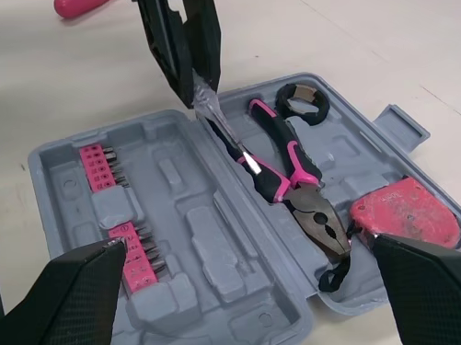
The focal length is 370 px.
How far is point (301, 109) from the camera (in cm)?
30.0
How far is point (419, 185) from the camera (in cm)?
24.9
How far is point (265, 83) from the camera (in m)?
0.313
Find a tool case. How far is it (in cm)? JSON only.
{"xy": [225, 308], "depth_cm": 20.3}
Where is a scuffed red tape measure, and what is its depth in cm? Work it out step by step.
Pixel: (403, 210)
Edge pixels: (352, 207), (453, 214)
Span in the image = sqrt((453 - 352)^2 + (214 - 207)^2) = 101 px
Physical span ≈ 6.3 cm
Distance = focal length * physical span / span in the image = 370 * 6.3 / 101 = 23.1 cm
